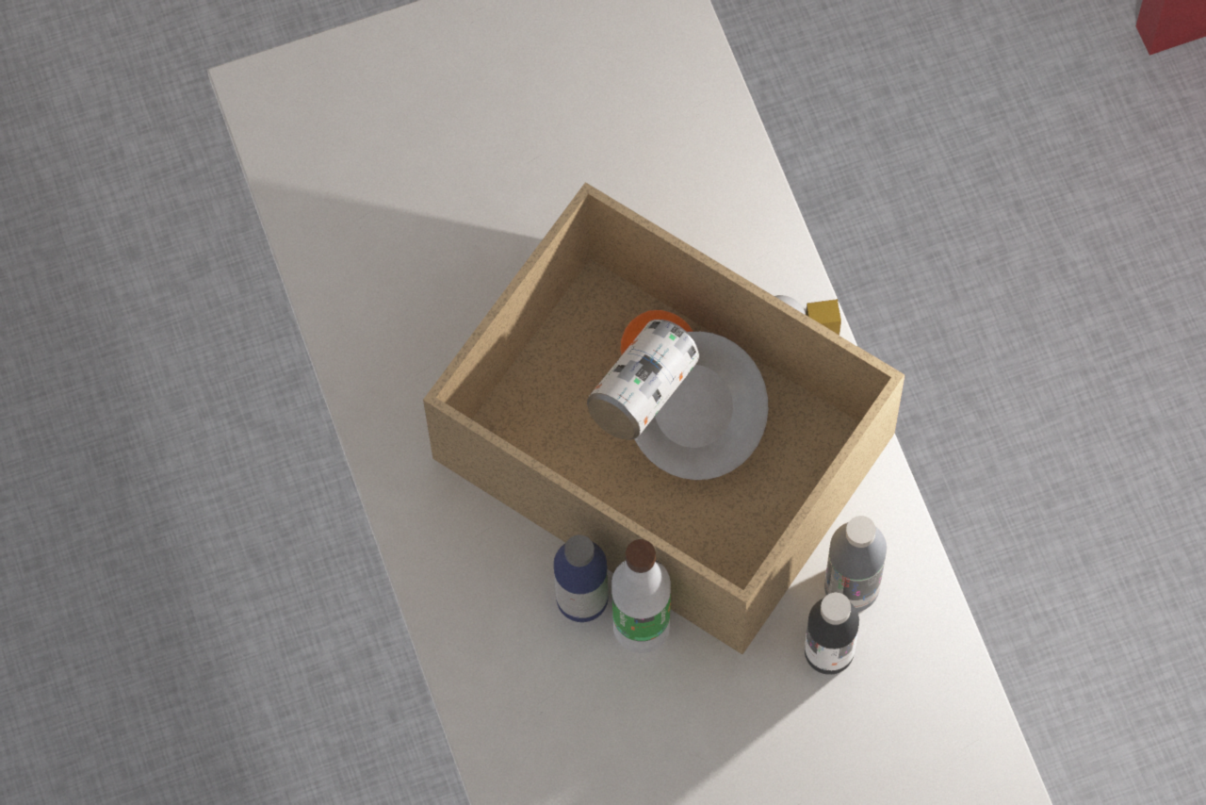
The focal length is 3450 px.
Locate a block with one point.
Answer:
(825, 314)

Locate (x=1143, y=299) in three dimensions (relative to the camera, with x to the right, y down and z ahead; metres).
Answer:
(0.725, -0.138, 4.624)

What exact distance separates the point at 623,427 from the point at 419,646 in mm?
324

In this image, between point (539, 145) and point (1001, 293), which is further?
point (1001, 293)

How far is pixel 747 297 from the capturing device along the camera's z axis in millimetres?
3628

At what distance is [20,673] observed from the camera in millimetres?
4450

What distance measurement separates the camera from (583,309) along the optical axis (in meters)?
3.788

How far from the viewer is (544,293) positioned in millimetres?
3720

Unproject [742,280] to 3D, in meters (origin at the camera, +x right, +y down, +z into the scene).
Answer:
(0.147, -0.128, 3.615)

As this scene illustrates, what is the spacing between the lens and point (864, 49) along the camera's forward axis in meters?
4.772

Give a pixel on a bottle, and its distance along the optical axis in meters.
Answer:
(856,562), 3.529 meters

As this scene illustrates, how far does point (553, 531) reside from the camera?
3.680 m

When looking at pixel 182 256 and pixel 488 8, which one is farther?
pixel 182 256

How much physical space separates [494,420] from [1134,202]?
129.3 cm

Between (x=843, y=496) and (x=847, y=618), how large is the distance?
0.614 ft

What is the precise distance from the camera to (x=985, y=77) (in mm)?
4753

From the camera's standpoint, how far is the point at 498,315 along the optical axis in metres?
3.611

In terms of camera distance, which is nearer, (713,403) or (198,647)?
(713,403)

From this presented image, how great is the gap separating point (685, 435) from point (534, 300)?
218 mm
